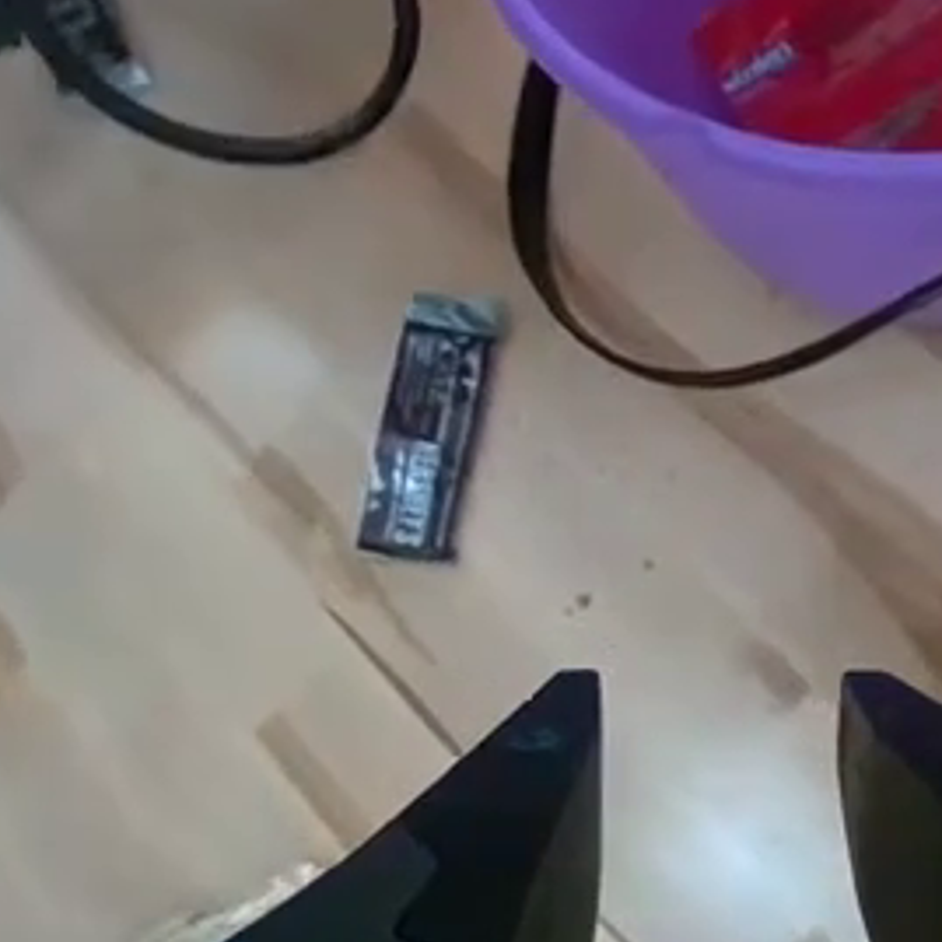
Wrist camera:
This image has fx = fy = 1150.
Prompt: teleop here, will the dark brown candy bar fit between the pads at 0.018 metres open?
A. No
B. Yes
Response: A.

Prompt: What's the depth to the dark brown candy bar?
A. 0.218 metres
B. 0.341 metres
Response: B.

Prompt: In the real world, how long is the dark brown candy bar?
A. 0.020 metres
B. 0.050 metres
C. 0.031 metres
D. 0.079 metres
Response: D.

